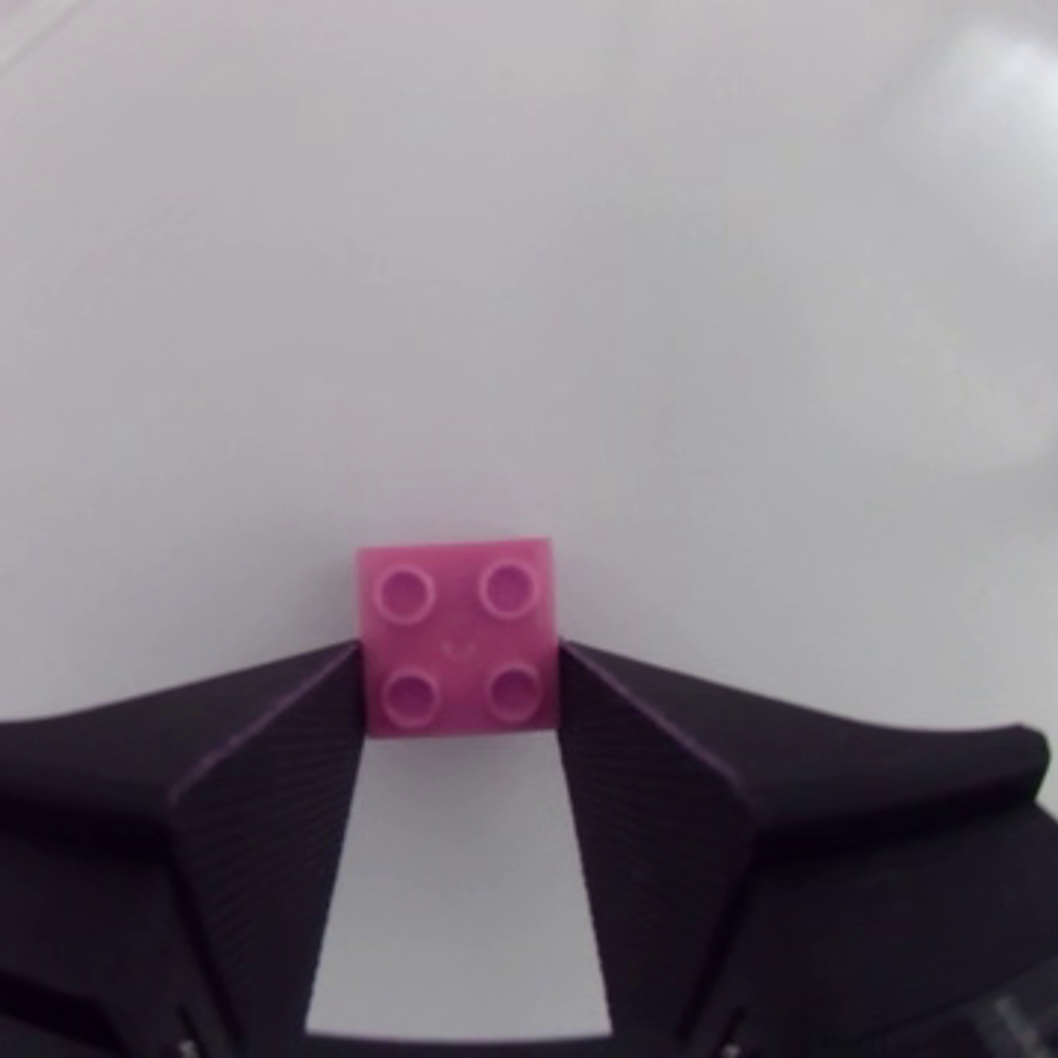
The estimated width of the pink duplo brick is three centimetres.
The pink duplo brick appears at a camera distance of ten centimetres.
